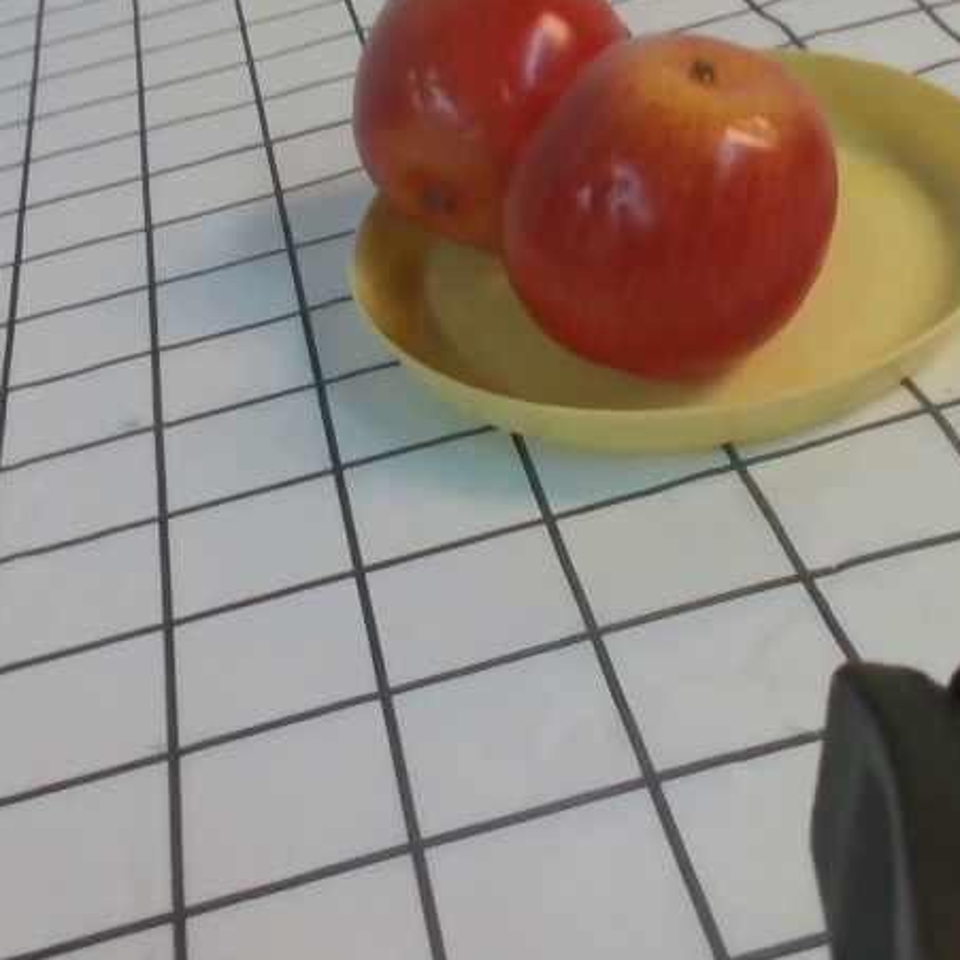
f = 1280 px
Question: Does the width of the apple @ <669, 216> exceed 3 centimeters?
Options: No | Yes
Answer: Yes

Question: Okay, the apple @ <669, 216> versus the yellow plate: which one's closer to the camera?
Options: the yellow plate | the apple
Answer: the apple

